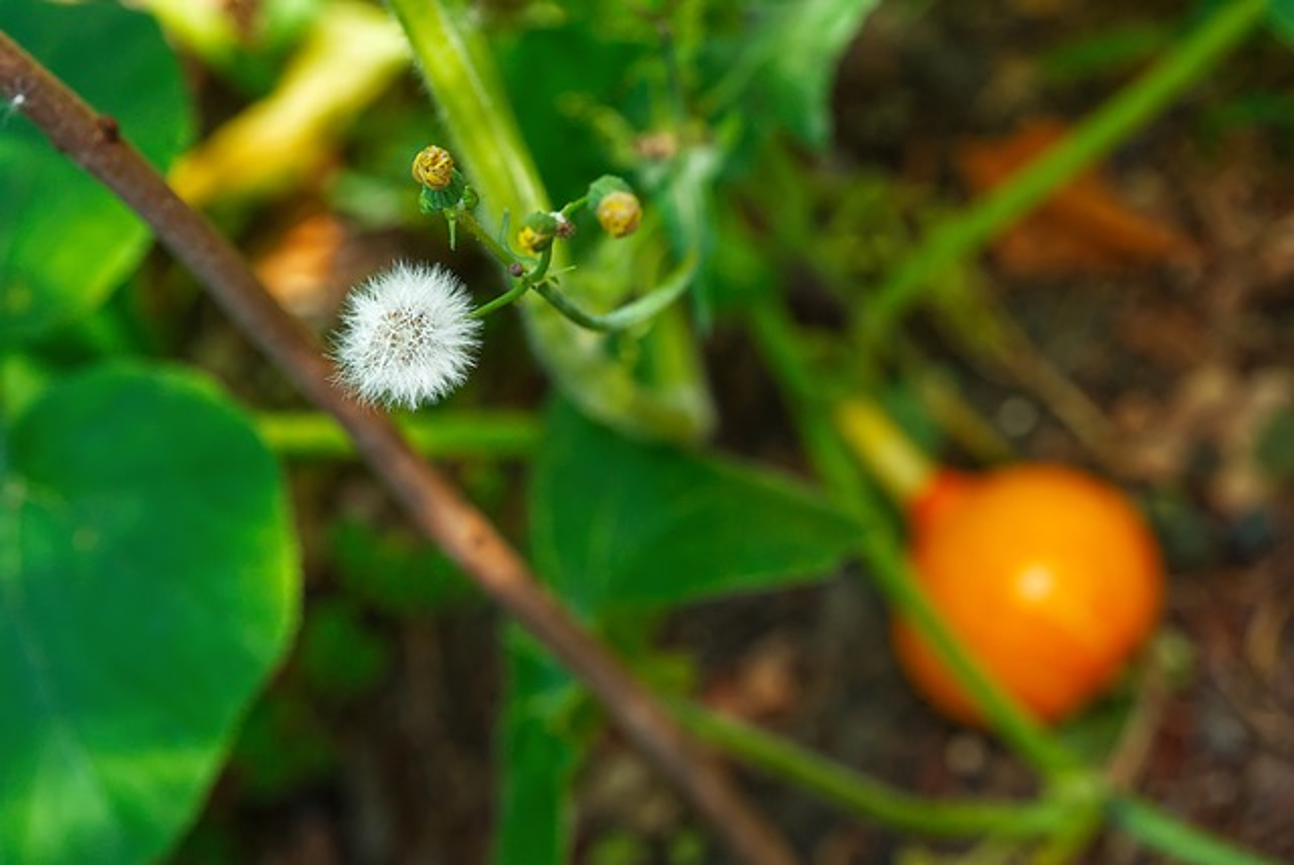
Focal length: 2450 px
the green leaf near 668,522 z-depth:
25 in
